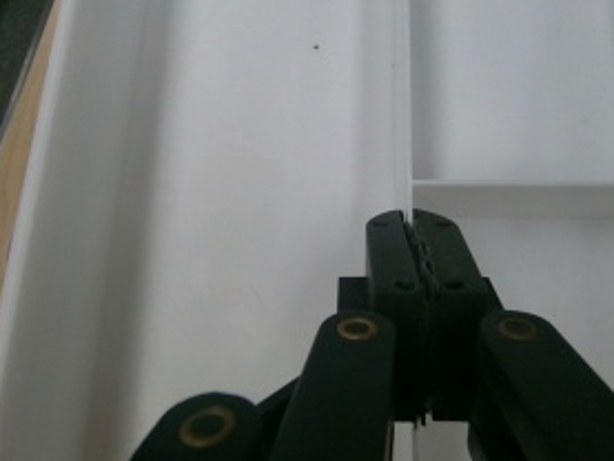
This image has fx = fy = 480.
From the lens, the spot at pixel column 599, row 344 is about 6.9 in away.
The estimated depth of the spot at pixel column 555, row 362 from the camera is 2.6 in.
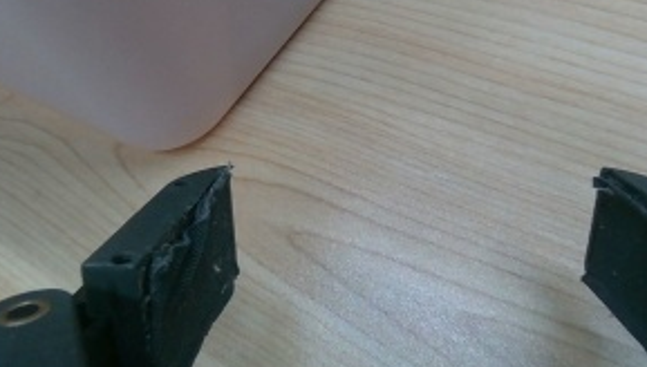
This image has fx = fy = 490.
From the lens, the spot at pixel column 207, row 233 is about 3.3 in away.
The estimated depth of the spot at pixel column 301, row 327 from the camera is 4.7 in.
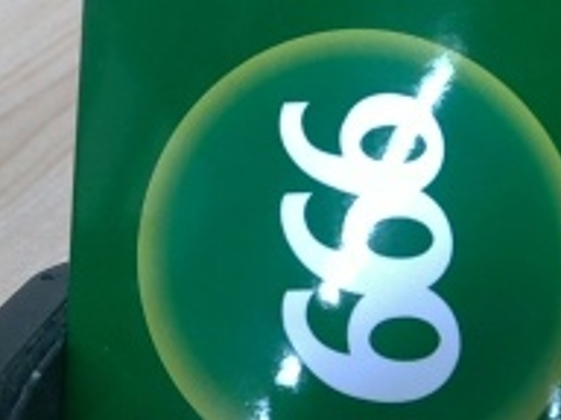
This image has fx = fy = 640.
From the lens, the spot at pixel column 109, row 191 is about 3.0 in away.
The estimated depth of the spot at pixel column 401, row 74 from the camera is 3.0 in.
